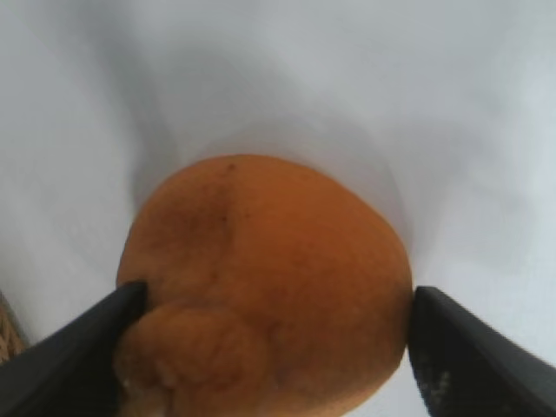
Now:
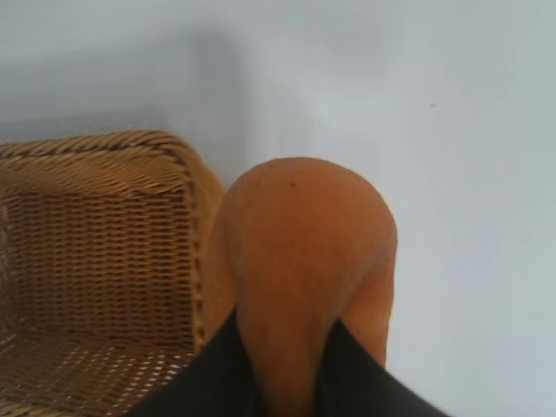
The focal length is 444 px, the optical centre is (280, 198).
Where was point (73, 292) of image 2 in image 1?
out of view
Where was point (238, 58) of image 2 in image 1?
out of view
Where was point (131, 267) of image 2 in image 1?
out of view
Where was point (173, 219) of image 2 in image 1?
out of view
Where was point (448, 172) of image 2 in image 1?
[311, 106]
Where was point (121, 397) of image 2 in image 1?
out of view
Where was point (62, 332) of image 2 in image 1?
out of view
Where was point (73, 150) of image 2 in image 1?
out of view
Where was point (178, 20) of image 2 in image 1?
out of view
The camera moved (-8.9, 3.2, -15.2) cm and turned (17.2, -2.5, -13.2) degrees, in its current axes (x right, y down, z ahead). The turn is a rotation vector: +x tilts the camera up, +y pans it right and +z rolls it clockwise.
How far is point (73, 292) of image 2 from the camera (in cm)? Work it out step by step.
Same point in image 1: out of view, so can't triangulate
Depth ≈ 37.4 cm
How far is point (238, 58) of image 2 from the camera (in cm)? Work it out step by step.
Same point in image 1: out of view, so can't triangulate
Depth ≈ 32.6 cm
